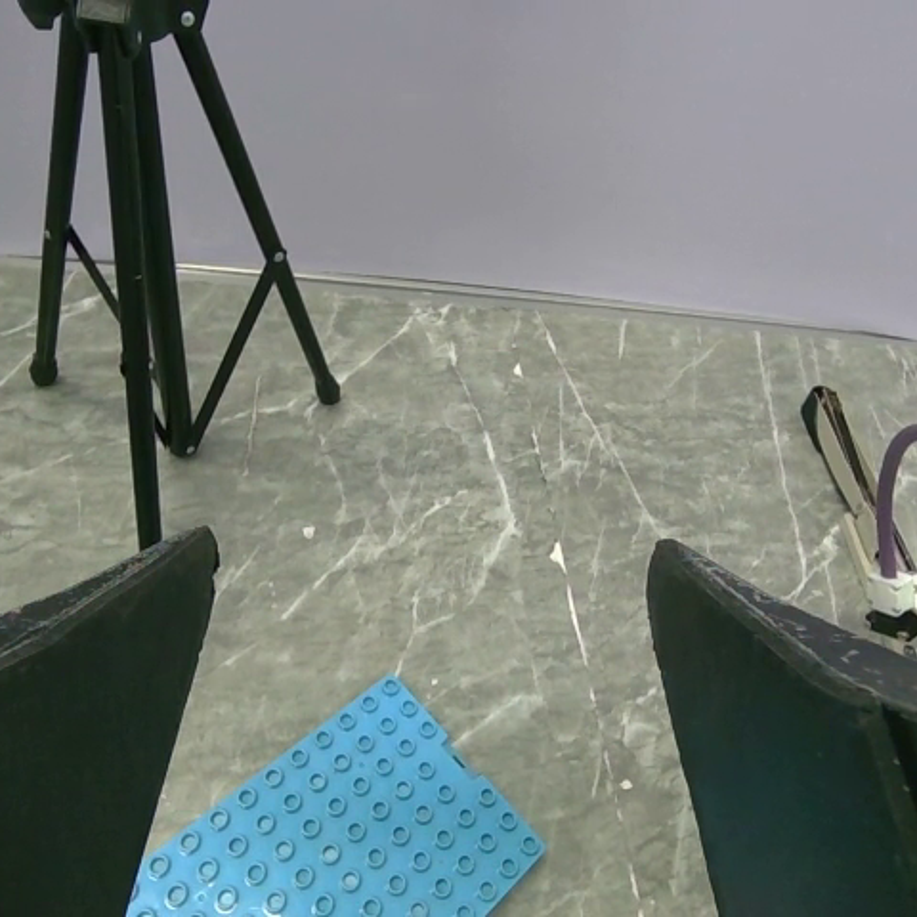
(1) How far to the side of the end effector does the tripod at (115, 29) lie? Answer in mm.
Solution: For the tripod at (115, 29): 137 millimetres left.
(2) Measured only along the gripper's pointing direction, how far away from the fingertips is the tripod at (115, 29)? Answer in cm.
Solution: 24.3 centimetres along the approach axis.
